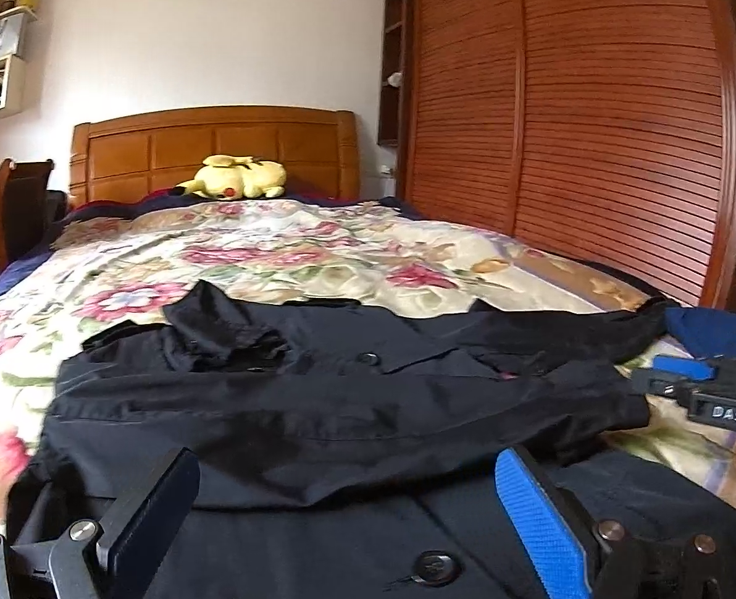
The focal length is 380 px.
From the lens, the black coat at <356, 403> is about 0.294 metres away.
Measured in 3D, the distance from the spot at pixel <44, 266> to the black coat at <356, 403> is 0.969 metres.
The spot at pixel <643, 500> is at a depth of 0.186 metres.
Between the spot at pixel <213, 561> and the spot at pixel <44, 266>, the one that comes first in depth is the spot at pixel <213, 561>.
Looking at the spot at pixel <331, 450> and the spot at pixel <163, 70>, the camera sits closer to the spot at pixel <331, 450>.
